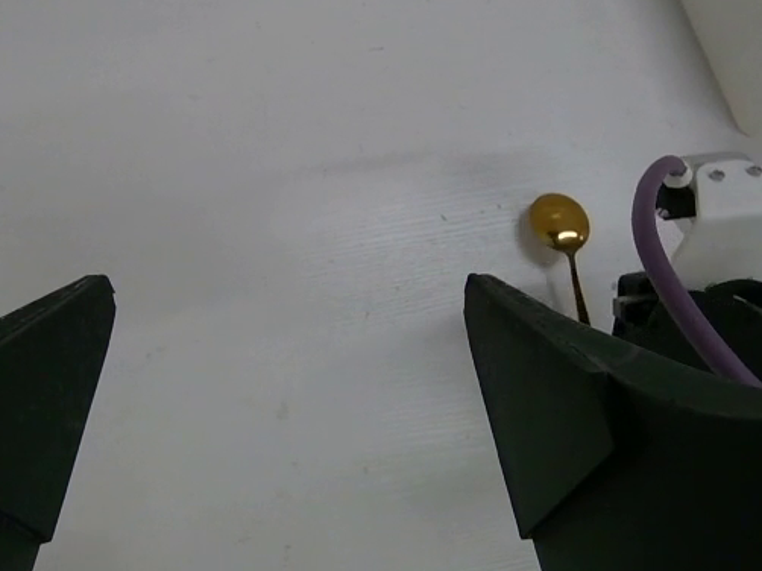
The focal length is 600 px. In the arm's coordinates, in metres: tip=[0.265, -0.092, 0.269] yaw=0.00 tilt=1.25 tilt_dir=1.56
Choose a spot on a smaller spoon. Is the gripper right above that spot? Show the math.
Smaller spoon: at (557, 220)
Spot straight below the gripper: (284, 384)
Gap right in the image ≈ 0.188 m
Gap up in the image ≈ 0.107 m
Image right, in the arm's axes = (cos(yaw), sin(yaw)) = (cos(0.00), sin(0.00)) = (1.000, 0.000)
Image up, in the arm's axes = (-sin(yaw), cos(yaw)) = (0.000, 1.000)
Move = gap right × image right + gap up × image up = 0.188 × (1.000, 0.000) + 0.107 × (0.000, 1.000) = (0.188, 0.107) m
New position = tip + move = (0.265, -0.092) + (0.188, 0.107) = (0.453, 0.015) m
Length of the move = √(0.188² + 0.107²) = 0.216 m
Lined up (within 0.02 m)? 0.216 ≥ 0.02, so no
